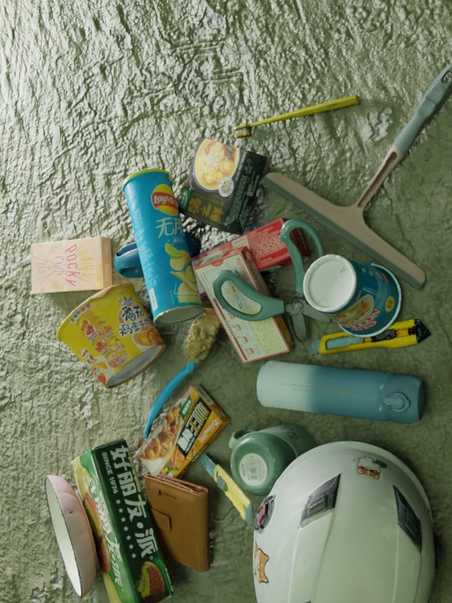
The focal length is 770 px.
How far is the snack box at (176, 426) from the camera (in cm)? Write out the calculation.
Edges: (211, 397), (142, 475)
True size across the line of sight ~ 15.5 cm
Size in the image = sqrt((211 - 142)**2 + (475 - 397)**2) = 104 px
Depth = focal length * true size / size in the image = 770 * 15.5 / 104 = 114.8 cm
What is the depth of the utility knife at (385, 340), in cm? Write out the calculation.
Edges: (312, 350), (428, 329)
True size across the line of sight ~ 15.3 cm
Size in the image = sqrt((428 - 312)**2 + (350 - 329)**2) = 118 px
Depth = focal length * true size / size in the image = 770 * 15.3 / 118 = 99.8 cm
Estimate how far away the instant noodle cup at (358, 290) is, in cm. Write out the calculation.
Edges: (304, 295), (402, 295)
True size across the line of sight ~ 12.2 cm
Size in the image = 402 - 304 = 98 px
Depth = focal length * true size / size in the image = 770 * 12.2 / 98 = 95.9 cm
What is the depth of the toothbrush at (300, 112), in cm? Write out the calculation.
Edges: (235, 132), (360, 100)
True size across the line of sight ~ 17.6 cm
Size in the image = sqrt((360 - 235)**2 + (132 - 100)**2) = 129 px
Depth = focal length * true size / size in the image = 770 * 17.6 / 129 = 105.1 cm
